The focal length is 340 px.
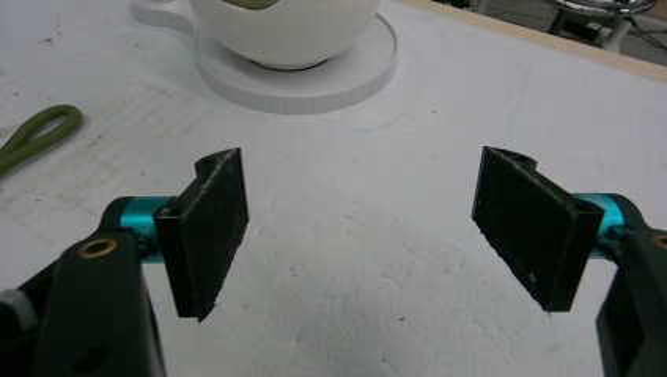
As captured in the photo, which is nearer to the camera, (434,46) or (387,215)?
(387,215)

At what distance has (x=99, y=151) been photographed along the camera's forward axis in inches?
8.41

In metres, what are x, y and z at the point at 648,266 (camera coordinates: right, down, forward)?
(0.057, 0.014, 0.062)

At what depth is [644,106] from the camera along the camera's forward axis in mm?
263

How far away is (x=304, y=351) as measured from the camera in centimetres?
14.6

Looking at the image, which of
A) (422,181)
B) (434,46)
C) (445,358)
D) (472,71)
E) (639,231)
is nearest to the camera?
(639,231)

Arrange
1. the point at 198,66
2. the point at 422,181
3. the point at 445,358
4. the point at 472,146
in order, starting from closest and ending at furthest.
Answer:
the point at 445,358 → the point at 422,181 → the point at 472,146 → the point at 198,66

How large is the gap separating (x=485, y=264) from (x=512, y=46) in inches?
9.26

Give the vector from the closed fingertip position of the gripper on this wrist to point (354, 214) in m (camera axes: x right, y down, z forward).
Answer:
(0.003, 0.008, 0.079)

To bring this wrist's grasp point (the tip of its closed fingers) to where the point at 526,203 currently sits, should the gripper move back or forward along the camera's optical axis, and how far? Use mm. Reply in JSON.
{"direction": "back", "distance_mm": 26}

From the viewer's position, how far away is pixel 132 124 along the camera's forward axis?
0.755 ft

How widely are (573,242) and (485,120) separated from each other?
0.19 meters

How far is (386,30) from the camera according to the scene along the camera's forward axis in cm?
29.5

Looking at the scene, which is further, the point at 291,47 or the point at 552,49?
the point at 552,49

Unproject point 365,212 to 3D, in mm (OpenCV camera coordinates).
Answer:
(18, 14, 192)

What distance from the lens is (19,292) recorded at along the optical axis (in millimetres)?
65

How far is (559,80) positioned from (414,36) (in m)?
0.13

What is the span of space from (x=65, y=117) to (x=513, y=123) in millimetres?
313

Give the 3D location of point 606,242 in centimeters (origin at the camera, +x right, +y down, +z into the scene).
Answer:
(6.2, 1.2, 7.7)

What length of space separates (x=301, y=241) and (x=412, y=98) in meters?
0.15

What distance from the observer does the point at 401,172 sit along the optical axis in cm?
21.2

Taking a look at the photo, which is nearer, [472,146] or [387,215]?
[387,215]

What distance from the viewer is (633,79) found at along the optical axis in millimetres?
285

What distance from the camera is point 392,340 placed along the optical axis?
150mm

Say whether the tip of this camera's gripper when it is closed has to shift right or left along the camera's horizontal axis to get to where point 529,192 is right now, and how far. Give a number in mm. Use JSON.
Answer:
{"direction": "right", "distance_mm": 41}

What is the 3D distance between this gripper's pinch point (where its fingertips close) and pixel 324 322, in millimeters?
69

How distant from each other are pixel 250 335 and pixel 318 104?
0.510ft
